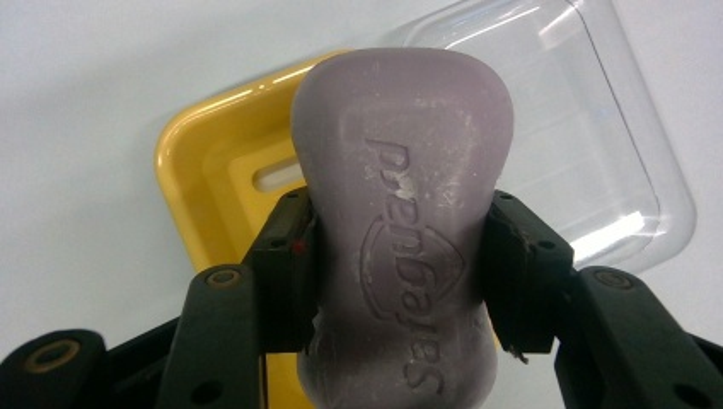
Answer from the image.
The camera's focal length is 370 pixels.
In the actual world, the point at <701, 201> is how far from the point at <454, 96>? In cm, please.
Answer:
My estimate is 17.5 cm.
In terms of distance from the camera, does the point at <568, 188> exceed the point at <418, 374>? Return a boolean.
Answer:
true
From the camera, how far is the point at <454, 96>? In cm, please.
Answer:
About 7.0 cm from the camera.
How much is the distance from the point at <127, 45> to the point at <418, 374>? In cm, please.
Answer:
roughly 17.3 cm
